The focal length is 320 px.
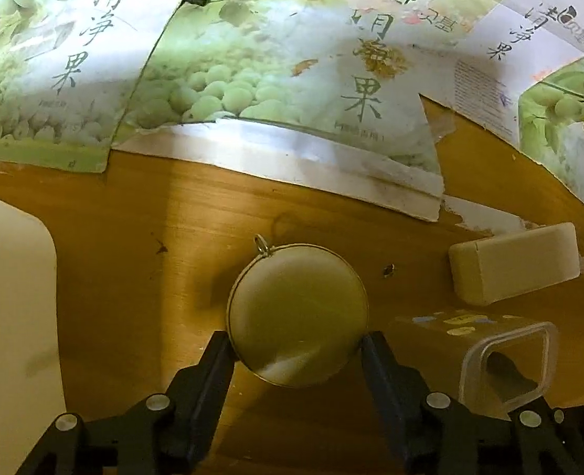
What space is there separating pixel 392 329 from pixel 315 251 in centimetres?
5.4

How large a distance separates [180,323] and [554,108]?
0.843ft

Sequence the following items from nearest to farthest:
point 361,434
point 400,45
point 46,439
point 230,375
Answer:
point 46,439, point 230,375, point 361,434, point 400,45

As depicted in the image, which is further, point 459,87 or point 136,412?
point 459,87

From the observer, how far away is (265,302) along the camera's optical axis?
110 millimetres

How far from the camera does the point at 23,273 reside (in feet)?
0.281

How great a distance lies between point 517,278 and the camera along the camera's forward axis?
10.7 cm

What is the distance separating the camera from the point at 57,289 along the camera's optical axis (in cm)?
11.6

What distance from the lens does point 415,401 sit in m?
0.075

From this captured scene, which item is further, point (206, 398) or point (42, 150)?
point (42, 150)

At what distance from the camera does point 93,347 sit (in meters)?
0.116

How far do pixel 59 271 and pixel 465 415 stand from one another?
0.527 feet

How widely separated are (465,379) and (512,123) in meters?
0.165

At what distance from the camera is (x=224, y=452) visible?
0.389ft

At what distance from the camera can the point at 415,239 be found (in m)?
0.141

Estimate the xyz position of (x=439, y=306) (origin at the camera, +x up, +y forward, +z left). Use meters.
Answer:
(-0.032, 0.140, -0.070)

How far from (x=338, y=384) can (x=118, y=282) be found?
10.4cm

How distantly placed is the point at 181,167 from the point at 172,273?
1.75 inches

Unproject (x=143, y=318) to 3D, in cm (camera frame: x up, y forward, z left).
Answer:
(-3.3, 12.1, 6.2)

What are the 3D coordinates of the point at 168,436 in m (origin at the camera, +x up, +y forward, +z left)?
(-0.048, 0.064, 0.031)

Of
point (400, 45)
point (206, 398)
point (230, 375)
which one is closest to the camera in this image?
point (206, 398)

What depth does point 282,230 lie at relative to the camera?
0.133 m

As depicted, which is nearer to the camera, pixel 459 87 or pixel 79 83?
pixel 79 83
